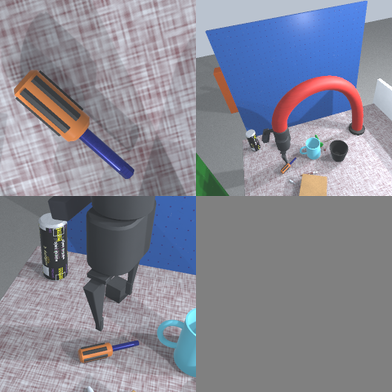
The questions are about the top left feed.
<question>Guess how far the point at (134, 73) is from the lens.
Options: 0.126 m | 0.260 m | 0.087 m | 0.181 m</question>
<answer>0.260 m</answer>
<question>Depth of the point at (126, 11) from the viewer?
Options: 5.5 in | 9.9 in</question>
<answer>9.9 in</answer>
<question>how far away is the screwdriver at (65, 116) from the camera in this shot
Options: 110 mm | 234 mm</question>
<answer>234 mm</answer>
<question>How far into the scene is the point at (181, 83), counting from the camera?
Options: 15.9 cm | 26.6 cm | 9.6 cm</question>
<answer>26.6 cm</answer>
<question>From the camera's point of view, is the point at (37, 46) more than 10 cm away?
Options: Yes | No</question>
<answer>Yes</answer>
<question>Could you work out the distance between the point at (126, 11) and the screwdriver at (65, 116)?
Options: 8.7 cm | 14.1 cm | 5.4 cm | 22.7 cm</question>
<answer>8.7 cm</answer>
